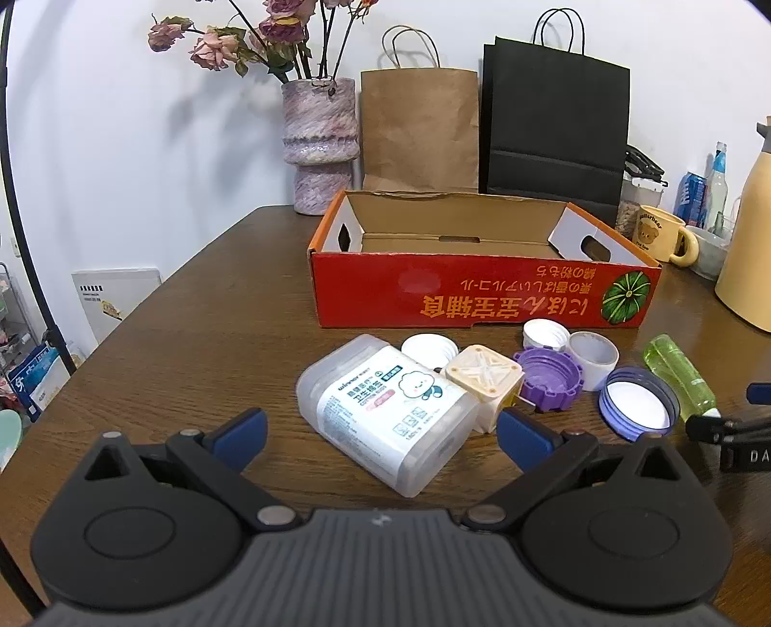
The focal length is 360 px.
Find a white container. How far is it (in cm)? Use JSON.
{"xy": [403, 425], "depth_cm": 16.7}
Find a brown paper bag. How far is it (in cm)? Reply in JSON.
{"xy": [418, 114], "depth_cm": 54.3}
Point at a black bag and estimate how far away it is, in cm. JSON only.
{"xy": [555, 109], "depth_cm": 46.6}
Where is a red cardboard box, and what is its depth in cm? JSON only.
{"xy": [392, 260], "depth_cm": 27.1}
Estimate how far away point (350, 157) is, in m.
0.562
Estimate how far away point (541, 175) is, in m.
0.527
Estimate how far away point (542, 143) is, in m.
0.498
